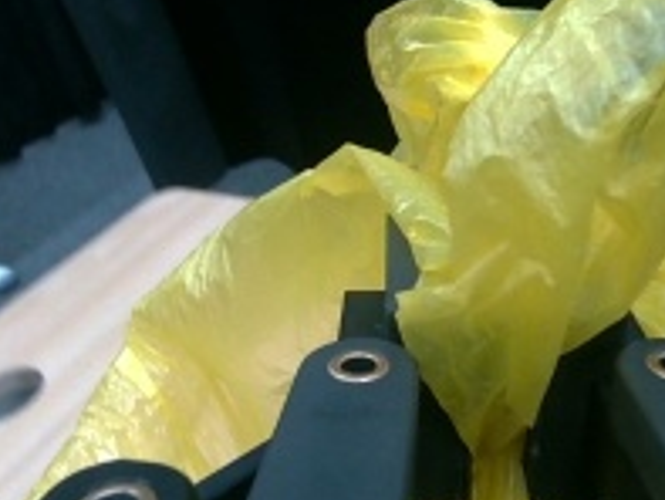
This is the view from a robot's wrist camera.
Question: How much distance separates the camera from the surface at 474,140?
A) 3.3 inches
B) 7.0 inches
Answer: A

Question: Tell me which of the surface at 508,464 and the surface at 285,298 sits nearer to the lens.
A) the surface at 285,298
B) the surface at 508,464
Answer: B

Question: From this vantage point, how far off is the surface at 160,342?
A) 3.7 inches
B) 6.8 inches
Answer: B

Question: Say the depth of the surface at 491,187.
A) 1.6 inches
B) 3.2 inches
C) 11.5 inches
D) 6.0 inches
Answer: B

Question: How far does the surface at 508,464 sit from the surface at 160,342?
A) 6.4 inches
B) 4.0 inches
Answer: B

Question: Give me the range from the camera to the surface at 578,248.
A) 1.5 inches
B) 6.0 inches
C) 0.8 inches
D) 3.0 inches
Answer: D

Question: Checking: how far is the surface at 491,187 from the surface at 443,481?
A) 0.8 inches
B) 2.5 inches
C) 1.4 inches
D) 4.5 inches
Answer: C

